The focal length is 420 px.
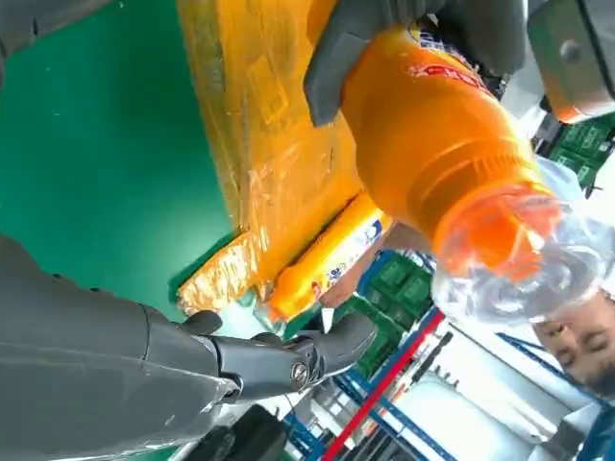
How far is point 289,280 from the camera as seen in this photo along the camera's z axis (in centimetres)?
61.5

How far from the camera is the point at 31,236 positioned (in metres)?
0.292

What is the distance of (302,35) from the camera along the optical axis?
0.397 meters

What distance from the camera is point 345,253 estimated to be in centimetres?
64.0

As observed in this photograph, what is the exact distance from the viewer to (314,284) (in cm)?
62.1

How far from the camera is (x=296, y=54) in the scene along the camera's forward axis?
0.406 m
